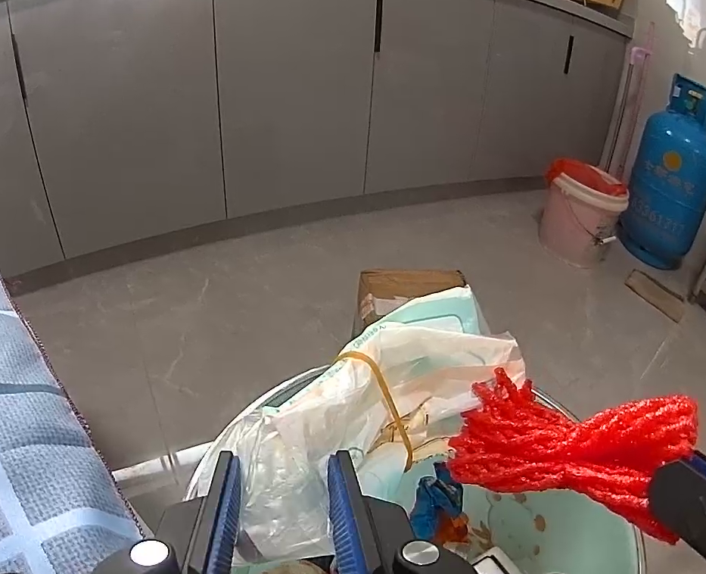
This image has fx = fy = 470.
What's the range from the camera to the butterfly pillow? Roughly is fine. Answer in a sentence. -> I'd need a view that shows the butterfly pillow, and this one doesn't.
Check whether the camera can see a small blue crumpled scrap. Yes or no? -> Yes
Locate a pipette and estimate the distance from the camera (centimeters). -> I don't see the pipette anywhere in the frame.
